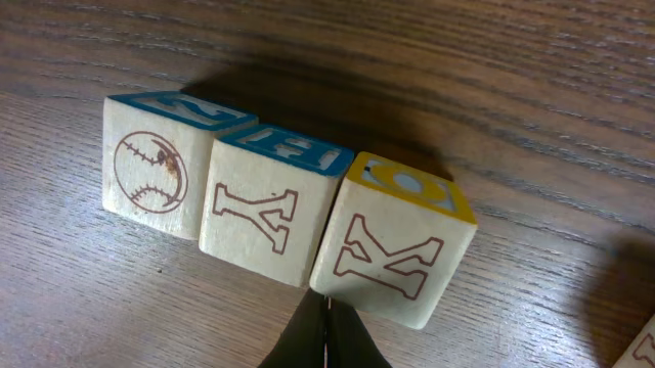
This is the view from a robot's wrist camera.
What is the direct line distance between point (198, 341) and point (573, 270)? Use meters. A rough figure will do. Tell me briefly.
Point (573, 270) lies at a distance from point (198, 341) of about 0.14 meters.
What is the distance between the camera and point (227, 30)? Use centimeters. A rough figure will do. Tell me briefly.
From where the picture was taken, point (227, 30) is about 10 centimeters away.
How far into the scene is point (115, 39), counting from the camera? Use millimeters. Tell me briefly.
From where the picture was taken, point (115, 39) is about 105 millimeters away.
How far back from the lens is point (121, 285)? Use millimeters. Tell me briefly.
Along the camera's viewing axis, point (121, 285) is 137 millimeters out.
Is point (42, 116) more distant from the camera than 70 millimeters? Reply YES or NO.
YES
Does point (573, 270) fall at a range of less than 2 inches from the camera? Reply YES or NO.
NO
